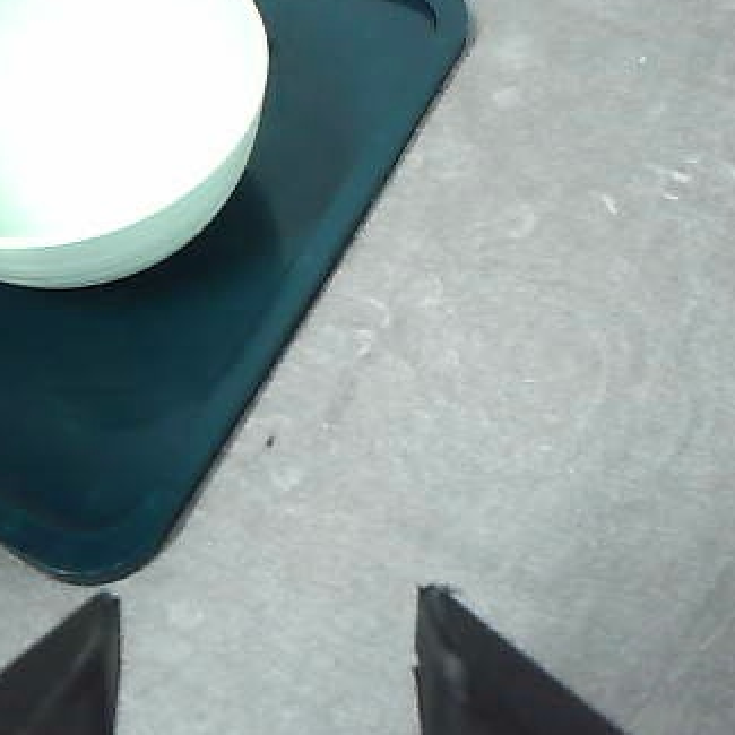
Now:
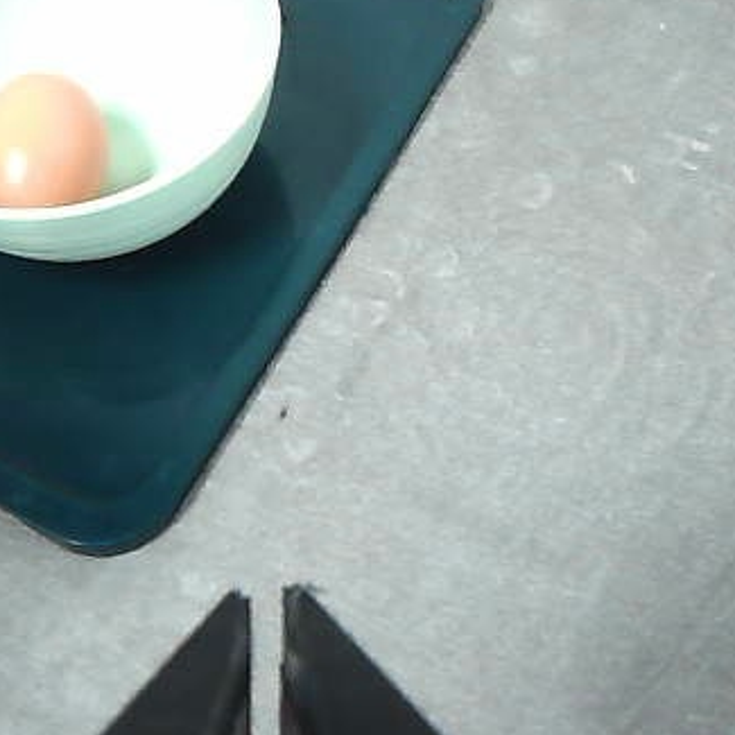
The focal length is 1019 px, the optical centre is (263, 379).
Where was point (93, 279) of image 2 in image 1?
[81, 308]
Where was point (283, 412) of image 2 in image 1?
[270, 441]
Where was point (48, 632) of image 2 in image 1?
hidden
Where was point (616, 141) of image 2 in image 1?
[597, 172]
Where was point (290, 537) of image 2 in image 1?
[277, 565]
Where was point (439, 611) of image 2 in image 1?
hidden
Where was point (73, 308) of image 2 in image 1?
[61, 337]
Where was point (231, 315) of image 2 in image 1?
[218, 344]
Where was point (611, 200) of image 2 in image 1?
[593, 229]
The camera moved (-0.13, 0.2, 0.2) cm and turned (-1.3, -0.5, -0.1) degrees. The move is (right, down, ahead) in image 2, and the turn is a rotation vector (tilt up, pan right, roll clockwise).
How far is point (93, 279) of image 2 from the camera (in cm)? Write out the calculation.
Same point in image 1: (81, 308)
Lens distortion: small
Corrected for the turn = (81, 308) rotated by (1.3, 0.5, 0.1) degrees = (90, 285)
Disparity in y = 285 - 279 = 6 px, too small to triangulate
Estimated depth ~ 33.9 cm
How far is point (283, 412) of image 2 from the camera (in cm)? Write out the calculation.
Same point in image 1: (270, 441)
Lens distortion: small
Corrected for the turn = (270, 441) rotated by (1.3, 0.5, 0.1) degrees = (279, 418)
Disparity in y = 418 - 412 = 6 px, too small to triangulate
Estimated depth ~ 31.6 cm
